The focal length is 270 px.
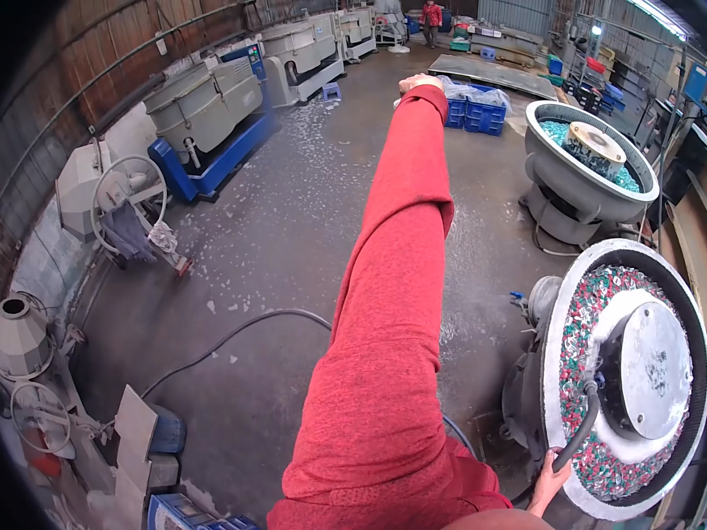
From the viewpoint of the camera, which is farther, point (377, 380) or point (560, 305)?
point (560, 305)

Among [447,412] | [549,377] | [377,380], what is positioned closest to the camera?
[377,380]

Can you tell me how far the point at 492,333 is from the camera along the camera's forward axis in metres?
1.390

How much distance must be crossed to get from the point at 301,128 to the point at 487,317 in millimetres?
2967

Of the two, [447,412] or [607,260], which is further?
[447,412]

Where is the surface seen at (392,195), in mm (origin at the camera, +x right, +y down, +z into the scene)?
(32, -58, 219)

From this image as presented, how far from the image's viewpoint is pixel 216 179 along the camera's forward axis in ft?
8.298

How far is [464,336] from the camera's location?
56.44 inches

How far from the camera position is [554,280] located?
866mm

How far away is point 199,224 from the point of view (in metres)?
2.366

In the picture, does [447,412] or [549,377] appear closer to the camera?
[549,377]

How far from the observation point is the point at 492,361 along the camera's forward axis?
1.319 metres

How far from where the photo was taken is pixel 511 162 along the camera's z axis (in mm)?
2202

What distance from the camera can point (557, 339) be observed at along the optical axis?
1.706 ft

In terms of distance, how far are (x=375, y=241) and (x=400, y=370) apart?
0.333 feet

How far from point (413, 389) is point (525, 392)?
0.752m

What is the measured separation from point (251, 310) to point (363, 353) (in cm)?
176.0

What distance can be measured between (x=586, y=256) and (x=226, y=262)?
7.252 ft

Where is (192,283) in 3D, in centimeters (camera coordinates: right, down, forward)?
(-130.8, 14.2, 190.5)

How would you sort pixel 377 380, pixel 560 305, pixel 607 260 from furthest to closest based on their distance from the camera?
pixel 607 260 → pixel 560 305 → pixel 377 380

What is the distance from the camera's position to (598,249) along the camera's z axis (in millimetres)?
616

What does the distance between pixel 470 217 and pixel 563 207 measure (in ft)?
2.311

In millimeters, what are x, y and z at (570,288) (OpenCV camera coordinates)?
(600, 63, 574)
